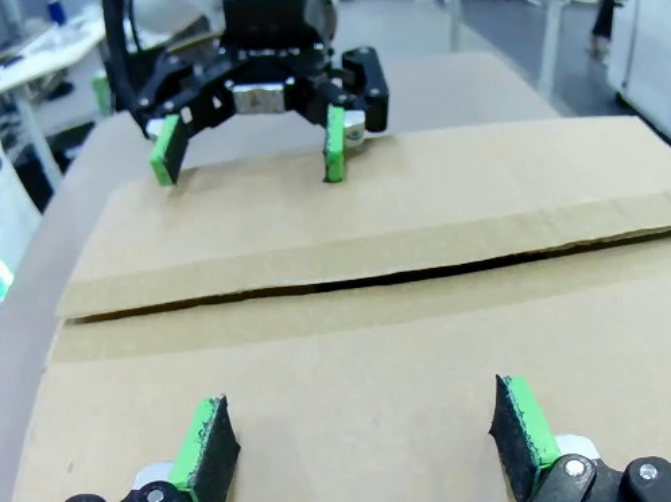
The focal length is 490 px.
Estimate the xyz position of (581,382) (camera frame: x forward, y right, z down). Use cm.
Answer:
(14.9, 8.4, 4.4)

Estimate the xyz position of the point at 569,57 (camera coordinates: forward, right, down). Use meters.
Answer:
(2.816, 1.517, -1.298)

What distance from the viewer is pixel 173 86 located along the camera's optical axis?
0.29 metres

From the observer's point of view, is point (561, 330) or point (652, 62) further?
point (652, 62)

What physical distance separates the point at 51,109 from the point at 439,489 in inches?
135.95

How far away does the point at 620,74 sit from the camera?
7.003 ft

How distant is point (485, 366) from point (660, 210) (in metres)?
0.14

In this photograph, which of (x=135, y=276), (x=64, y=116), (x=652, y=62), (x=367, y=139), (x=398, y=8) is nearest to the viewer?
(x=135, y=276)

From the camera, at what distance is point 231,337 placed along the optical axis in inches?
7.37

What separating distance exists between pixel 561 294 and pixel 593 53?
133.38 inches

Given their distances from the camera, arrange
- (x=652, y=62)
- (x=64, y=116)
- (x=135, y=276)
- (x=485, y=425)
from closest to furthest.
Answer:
(x=485, y=425), (x=135, y=276), (x=652, y=62), (x=64, y=116)

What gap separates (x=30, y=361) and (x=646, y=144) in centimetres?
46.5

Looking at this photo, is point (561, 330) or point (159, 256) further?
point (159, 256)

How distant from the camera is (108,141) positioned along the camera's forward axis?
1.964 ft

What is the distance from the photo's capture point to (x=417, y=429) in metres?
0.15

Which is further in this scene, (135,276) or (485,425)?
(135,276)

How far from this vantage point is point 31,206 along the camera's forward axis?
610 mm

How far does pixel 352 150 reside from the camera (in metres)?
0.28

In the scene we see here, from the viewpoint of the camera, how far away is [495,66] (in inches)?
24.82

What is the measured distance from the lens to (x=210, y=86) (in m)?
0.28

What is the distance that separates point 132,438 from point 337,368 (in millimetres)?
78

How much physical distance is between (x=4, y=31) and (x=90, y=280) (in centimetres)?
482.0

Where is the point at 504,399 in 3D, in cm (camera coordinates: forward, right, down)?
(12.8, 4.7, 4.1)
